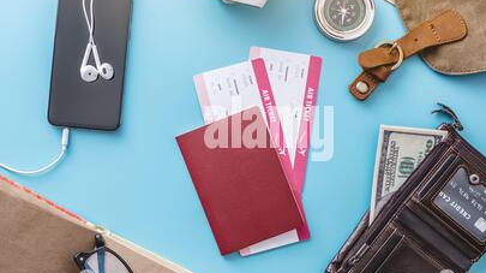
[INFO] the leather wallet at (429, 230) depth value (meters): 0.81
